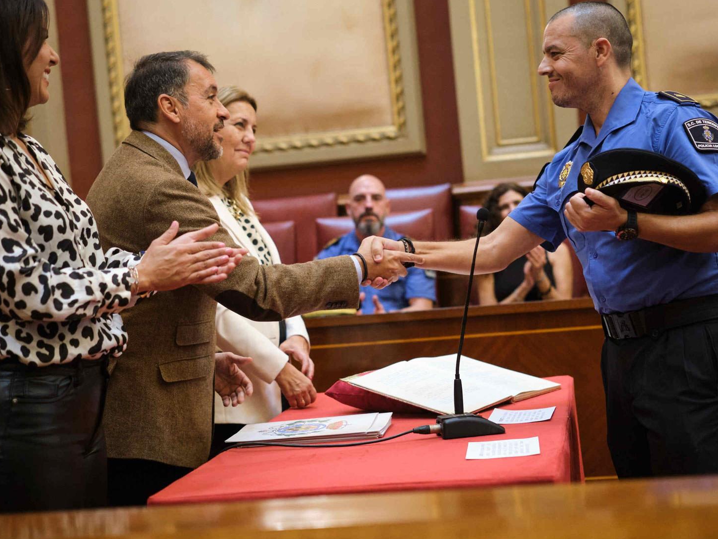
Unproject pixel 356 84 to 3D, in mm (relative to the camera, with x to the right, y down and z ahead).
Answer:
(-18, -1149, 5327)

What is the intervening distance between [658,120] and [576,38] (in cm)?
29

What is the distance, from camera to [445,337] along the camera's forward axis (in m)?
3.06

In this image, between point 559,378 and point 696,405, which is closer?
point 696,405

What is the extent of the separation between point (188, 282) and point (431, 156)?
3902 millimetres

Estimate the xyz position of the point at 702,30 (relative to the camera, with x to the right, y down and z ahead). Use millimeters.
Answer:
(2005, -1390, 4960)

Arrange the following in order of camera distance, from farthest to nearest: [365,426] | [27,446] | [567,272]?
1. [567,272]
2. [365,426]
3. [27,446]

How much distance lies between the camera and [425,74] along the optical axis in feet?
17.3

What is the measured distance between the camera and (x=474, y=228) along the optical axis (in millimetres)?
4401

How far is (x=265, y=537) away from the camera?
1.87ft

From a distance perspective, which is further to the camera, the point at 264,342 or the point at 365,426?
the point at 264,342

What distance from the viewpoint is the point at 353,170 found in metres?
5.38

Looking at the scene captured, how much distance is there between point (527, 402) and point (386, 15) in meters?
3.85

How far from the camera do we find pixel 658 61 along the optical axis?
4997mm

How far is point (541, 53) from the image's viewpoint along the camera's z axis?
504cm

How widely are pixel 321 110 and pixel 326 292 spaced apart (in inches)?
144

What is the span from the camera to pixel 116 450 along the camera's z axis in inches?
67.7

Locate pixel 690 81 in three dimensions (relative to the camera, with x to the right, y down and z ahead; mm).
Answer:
(1934, -1096, 4977)

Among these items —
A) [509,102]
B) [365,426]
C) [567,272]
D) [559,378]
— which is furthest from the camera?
[509,102]

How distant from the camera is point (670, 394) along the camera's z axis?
1721mm

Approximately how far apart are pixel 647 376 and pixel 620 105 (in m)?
0.61

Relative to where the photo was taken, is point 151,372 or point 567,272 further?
point 567,272

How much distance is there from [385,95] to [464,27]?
639 mm
